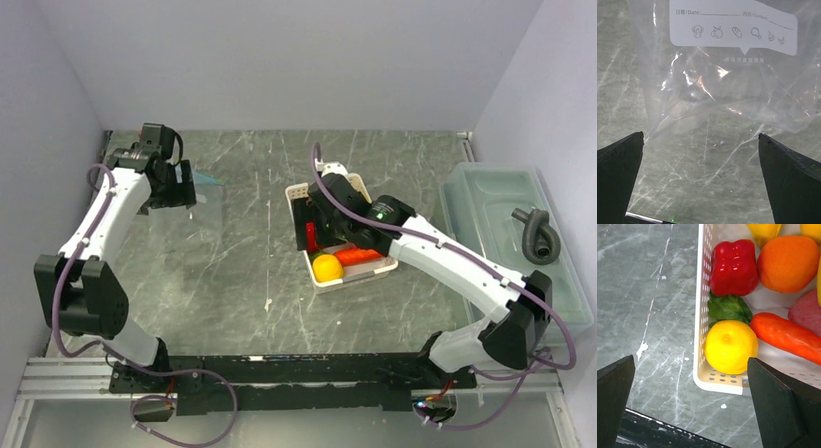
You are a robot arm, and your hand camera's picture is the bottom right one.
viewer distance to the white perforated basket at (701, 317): 0.264 m
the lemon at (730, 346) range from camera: 0.257 m
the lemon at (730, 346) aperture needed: 0.072 m
